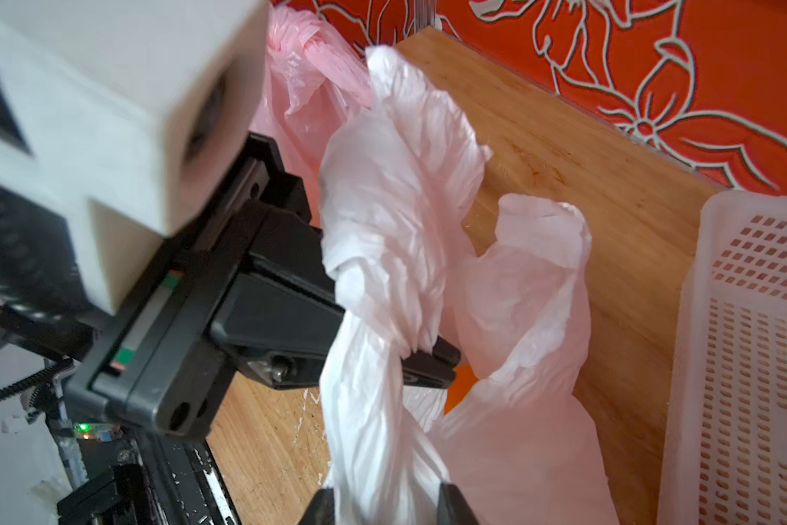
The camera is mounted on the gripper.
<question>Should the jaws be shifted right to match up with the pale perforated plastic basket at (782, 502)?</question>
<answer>Yes</answer>
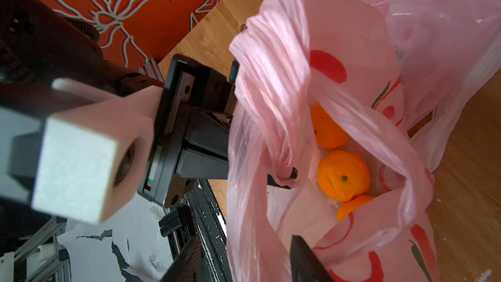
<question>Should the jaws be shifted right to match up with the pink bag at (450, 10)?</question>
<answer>Yes</answer>
